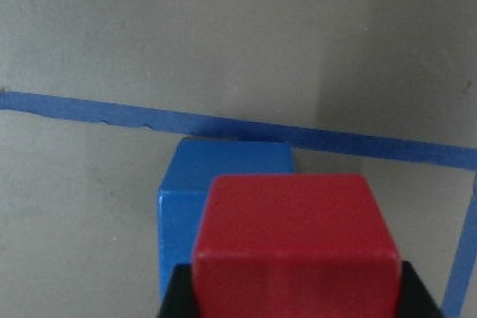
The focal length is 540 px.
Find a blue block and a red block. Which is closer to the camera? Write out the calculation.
Blue block: pixel (200, 160), depth ≈ 21.1 cm
Red block: pixel (296, 276), depth ≈ 12.5 cm
Compare the depths: 12.5 < 21.1
Closer to the camera: red block
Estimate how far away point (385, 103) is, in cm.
22.6
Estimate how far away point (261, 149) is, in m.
0.224
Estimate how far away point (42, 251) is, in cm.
25.0
